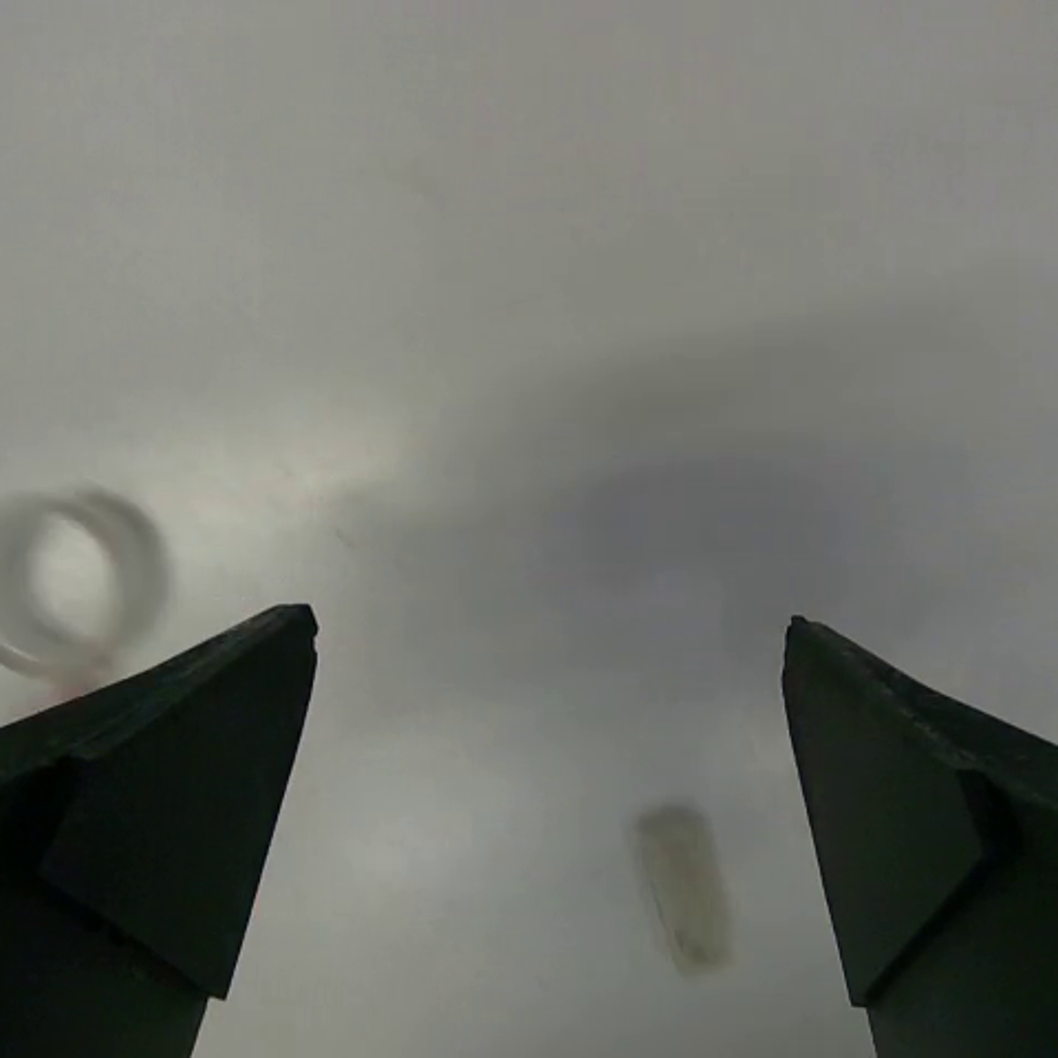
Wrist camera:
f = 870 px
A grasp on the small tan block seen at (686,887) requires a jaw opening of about 1 in.
